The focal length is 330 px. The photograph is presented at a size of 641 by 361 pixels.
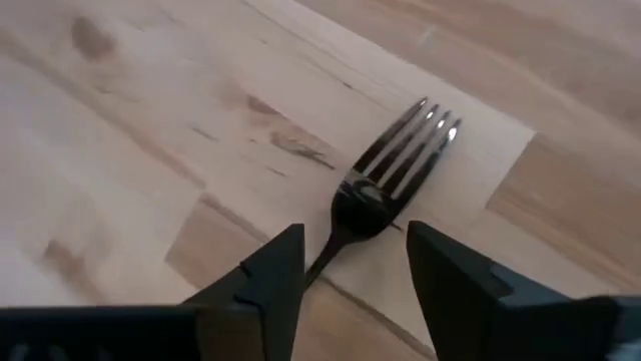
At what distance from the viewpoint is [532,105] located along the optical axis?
12.4cm

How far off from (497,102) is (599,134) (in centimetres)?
3.6

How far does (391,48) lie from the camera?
0.140 meters

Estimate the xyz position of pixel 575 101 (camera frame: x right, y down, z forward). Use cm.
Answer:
(9.3, -2.9, 11.9)

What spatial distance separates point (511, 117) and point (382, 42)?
0.203 ft

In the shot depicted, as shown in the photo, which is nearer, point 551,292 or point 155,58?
point 551,292

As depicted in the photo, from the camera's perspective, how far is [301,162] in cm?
15.0

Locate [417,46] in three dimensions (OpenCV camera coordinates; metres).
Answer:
(0.039, -0.057, 0.137)

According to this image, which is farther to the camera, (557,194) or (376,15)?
(376,15)

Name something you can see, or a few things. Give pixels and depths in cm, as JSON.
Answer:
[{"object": "fork", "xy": [393, 170], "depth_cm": 13.2}]

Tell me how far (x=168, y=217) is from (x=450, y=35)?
0.161 meters

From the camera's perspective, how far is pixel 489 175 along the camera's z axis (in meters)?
0.127

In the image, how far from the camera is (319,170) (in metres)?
0.148

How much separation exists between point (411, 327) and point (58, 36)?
261 millimetres

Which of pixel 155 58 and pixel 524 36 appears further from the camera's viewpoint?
pixel 155 58

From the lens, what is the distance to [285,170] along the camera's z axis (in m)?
0.153

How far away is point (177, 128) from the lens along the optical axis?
17.2 cm

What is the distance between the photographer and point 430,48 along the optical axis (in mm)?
136
